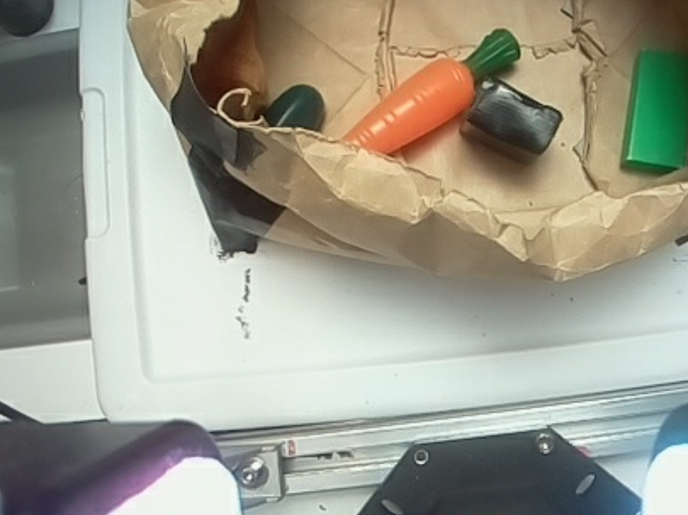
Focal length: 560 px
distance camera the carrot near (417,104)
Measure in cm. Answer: 27.6 centimeters
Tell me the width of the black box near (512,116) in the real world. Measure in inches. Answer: 1.0 inches
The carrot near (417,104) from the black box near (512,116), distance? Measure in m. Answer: 0.050 meters
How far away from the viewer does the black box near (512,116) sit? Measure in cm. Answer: 25.4 centimeters
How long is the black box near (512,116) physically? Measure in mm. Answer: 39 millimeters
